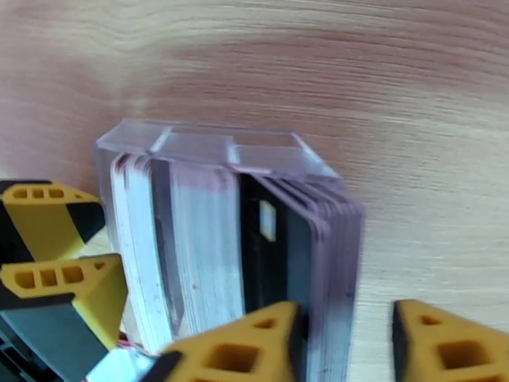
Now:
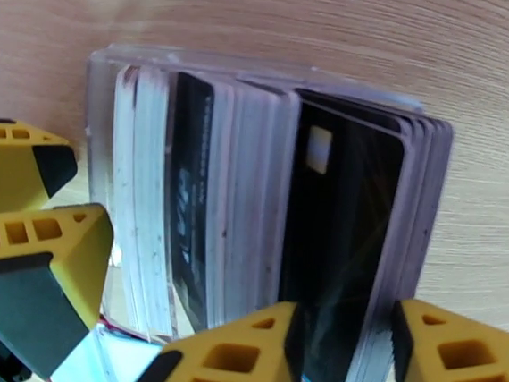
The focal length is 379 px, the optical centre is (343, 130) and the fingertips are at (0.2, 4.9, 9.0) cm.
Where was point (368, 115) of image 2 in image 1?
[293, 196]
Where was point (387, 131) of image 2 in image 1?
[302, 212]
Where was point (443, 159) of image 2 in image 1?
[356, 234]
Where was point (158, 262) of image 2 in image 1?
[159, 303]
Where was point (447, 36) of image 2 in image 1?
[423, 89]
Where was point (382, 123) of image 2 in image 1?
[303, 203]
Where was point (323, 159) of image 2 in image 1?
[271, 229]
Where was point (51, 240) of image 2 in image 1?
[75, 283]
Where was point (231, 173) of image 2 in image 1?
[193, 242]
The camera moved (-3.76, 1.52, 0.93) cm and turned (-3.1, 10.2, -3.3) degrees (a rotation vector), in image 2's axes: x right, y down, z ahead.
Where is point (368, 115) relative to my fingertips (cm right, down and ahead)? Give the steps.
Same point in image 1: (293, 196)
Lens distortion: small
Corrected for the turn = (293, 196) rotated by (3.1, -10.2, 3.3) degrees = (219, 172)
Disparity in x = 219 - 368 = -149 px
Pixels from centre = 219 - 343 = -124 px
Depth = (focal length * move right - pixels from centre * move ahead) / disparity = (379 * (-3.76) - (-124) * 0.93) / (-149) = (-1425.04 - (-115.32)) / (-149) = -1309.72 / (-149) = 8.8 cm
Right of the camera = (x - centre x) * depth / focal length = (368 - 343) * 8.8 / 379 = 0.6 cm
Down from the camera = (y - centre y) * depth / focal length = (115 - 130) * 8.8 / 379 = -0.3 cm
Offset = (right, down, depth) - fingertips = (0.6, -0.3, 8.8) - (0.2, 4.9, 9.0) = (0.4, -5.2, -0.2) cm
Between the fingers? no
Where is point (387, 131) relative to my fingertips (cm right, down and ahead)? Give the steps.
Same point in image 1: (302, 212)
Lens distortion: small
Corrected for the turn = (302, 212) rotated by (3.1, -10.2, 3.3) degrees = (228, 189)
Disparity in x = 228 - 387 = -159 px
Pixels from centre = 228 - 343 = -115 px
Depth = (focal length * move right - pixels from centre * move ahead) / disparity = (379 * (-3.76) - (-115) * 0.93) / (-159) = (-1425.04 - (-106.95)) / (-159) = -1318.09 / (-159) = 8.3 cm
Right of the camera = (x - centre x) * depth / focal length = (387 - 343) * 8.3 / 379 = 1.0 cm
Down from the camera = (y - centre y) * depth / focal length = (131 - 130) * 8.3 / 379 = 0.0 cm
Offset = (right, down, depth) - fingertips = (1.0, 0.0, 8.3) - (0.2, 4.9, 9.0) = (0.8, -4.9, -0.7) cm
Between the fingers? no
